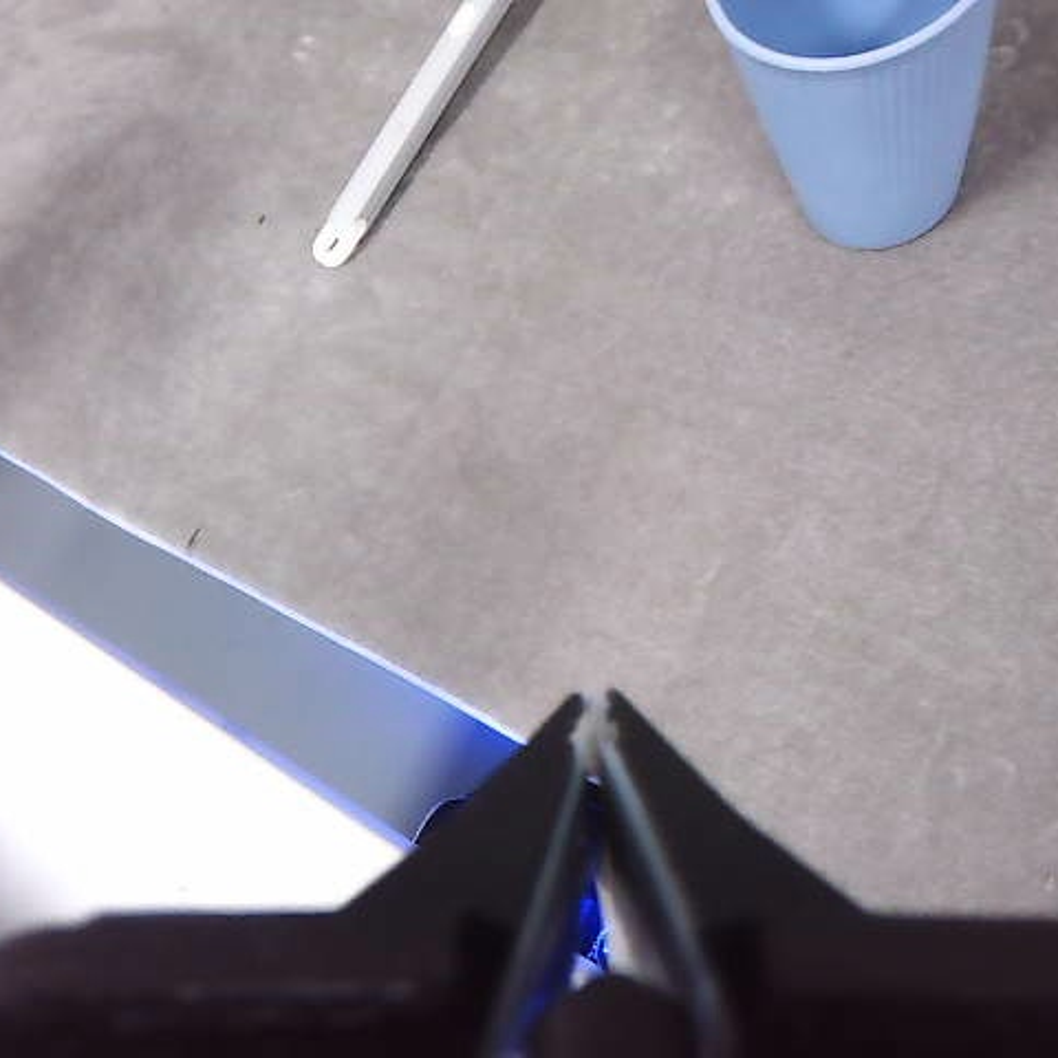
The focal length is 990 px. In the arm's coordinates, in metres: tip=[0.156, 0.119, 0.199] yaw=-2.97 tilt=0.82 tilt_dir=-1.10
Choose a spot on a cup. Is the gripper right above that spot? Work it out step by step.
Cup: pixel (860, 87)
Spot straight below the gripper: (783, 850)
Offset right in the image ~ 0.045 m
Offset up in the image ~ 0.185 m
Image right, in the arm's axes = (cos(yaw), sin(yaw)) = (cos(-2.97), sin(-2.97)) = (-0.985, -0.171)
Image up, in the arm's axes = (-sin(yaw), cos(yaw)) = (0.171, -0.985)
Move = offset right * image right + offset up * image up = 0.045 * (-0.985, -0.171) + 0.185 * (0.171, -0.985) = (-0.013, -0.190) m
Goal = tip + move = (0.156, 0.119) + (-0.013, -0.190) = (0.143, -0.071) m
Length of the move = sqrt((-0.013)**2 + (-0.190)**2) = 0.190 m
Lined up (within 0.02 m)? 0.190 >= 0.02, so no
